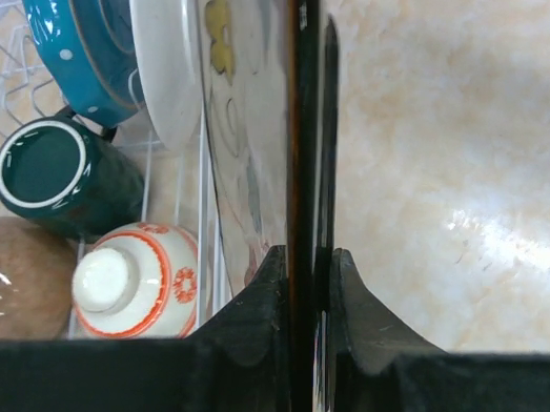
Question: What is the depth value of the dark green mug at 62,170? Use m. Answer in JSON.
Answer: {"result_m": 0.347}

Question: the white plate at 163,44 or the spot at pixel 101,349 nearer to camera
Answer in JSON.
Answer: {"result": "spot at pixel 101,349"}

Question: Identify the one closer to the camera: the spot at pixel 462,304 or the spot at pixel 411,333. Answer in JSON.
Answer: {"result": "spot at pixel 411,333"}

